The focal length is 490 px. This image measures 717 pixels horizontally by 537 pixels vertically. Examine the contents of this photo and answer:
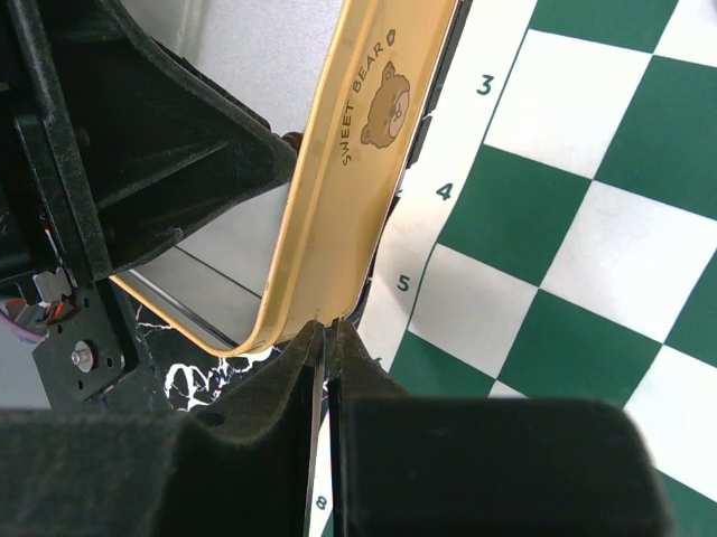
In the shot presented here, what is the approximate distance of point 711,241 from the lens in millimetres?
134

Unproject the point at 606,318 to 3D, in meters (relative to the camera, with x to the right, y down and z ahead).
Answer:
(0.076, 0.015, 0.149)

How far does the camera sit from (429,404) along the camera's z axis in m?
0.04

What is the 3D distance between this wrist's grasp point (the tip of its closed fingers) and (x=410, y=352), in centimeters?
4.9

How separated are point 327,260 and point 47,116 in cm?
9.0

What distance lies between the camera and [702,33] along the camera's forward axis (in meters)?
0.13

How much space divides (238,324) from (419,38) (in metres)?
0.12

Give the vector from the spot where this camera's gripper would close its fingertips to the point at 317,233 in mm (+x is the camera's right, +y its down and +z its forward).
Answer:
(-3, -30, 4)

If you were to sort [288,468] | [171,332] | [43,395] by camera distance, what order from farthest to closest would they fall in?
[43,395], [171,332], [288,468]

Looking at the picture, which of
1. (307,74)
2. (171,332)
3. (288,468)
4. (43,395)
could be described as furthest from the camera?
(43,395)

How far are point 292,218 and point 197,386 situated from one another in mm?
153

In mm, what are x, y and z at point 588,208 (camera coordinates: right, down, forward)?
(70, -18, 149)

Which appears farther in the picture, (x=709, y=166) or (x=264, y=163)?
(x=264, y=163)

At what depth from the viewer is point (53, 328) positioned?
320 mm

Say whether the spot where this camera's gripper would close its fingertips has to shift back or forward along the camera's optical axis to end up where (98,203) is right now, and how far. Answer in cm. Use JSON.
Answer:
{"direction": "back", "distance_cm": 2.7}

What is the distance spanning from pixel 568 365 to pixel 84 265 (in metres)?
0.15

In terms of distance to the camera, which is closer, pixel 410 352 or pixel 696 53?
pixel 696 53

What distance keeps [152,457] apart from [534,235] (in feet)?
0.48

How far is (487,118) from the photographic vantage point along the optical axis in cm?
16.2

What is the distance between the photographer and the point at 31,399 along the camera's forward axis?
355mm

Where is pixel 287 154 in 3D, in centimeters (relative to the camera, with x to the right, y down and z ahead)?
(-2.5, -4.0, 17.2)

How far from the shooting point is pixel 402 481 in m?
0.03

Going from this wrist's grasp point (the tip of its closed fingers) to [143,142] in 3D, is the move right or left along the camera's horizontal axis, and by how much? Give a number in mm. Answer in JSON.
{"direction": "left", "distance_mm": 48}

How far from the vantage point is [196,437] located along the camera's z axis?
0.04m

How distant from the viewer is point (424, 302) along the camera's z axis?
17.9cm

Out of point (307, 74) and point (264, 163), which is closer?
point (264, 163)

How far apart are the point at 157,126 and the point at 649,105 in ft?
0.45
